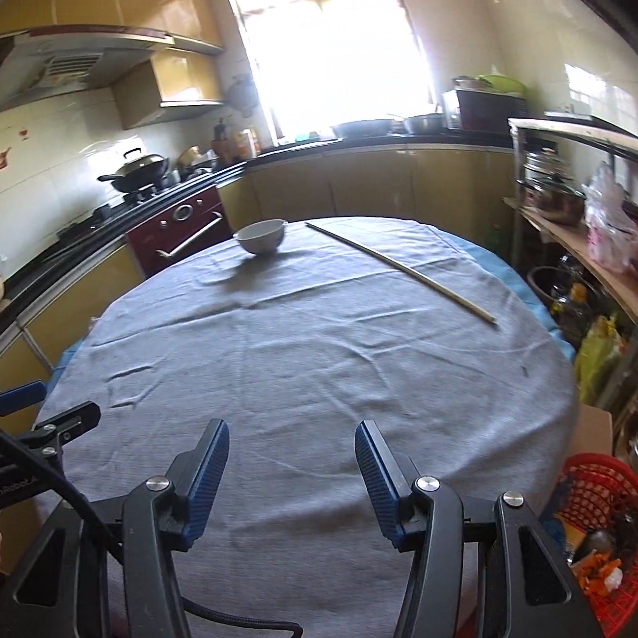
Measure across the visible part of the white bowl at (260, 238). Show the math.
True size ≈ 9.8 cm
Edges: (237, 241), (284, 234)
Apparent size = √((284 − 237)² + (241 − 234)²) = 48 px
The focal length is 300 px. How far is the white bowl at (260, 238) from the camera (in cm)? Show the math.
Distance from the camera = focal length × true size ÷ apparent size = 300 × 9.8 ÷ 48 = 61.2 cm
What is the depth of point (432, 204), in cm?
128.4
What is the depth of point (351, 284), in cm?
45.8
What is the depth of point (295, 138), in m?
1.770
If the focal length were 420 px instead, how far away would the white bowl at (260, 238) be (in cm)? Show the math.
Distance from the camera = focal length × true size ÷ apparent size = 420 × 9.8 ÷ 48 = 85.8 cm
